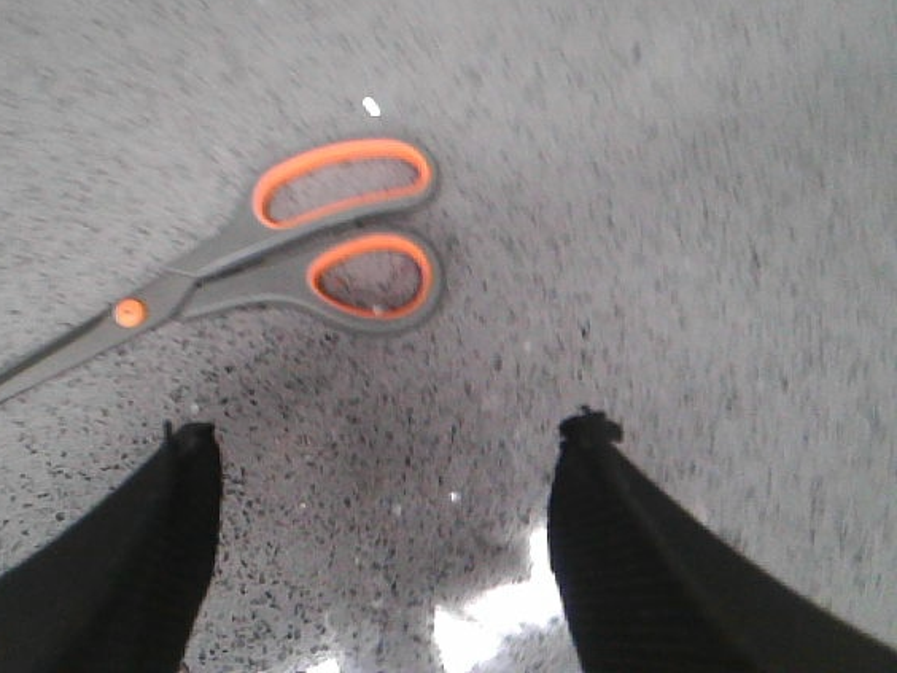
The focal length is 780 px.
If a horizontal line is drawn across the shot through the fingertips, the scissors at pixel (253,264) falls above it.
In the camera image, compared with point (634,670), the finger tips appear higher.
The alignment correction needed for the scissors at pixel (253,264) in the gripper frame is 5 cm left and 3 cm down.
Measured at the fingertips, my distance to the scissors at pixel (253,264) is 18 cm.
